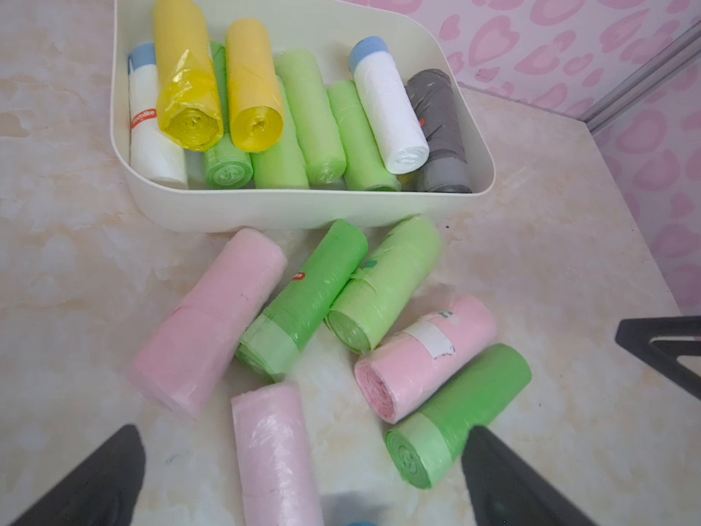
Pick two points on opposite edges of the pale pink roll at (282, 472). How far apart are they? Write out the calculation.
Physical size ≈ 4.6 cm
Edges: (240, 479), (312, 468)
Size in the image = √((312 − 240)² + (479 − 468)²) = 73 px
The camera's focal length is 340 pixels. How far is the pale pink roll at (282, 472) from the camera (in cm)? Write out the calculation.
Distance = focal length × physical size ÷ size in the image = 340 × 4.6 ÷ 73 = 21.4 cm
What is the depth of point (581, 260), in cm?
46.0
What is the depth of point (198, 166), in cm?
33.1
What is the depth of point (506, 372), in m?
0.299
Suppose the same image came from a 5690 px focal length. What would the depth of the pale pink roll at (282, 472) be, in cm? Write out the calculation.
Distance = focal length × physical size ÷ size in the image = 5690 × 4.6 ÷ 73 = 358.5 cm
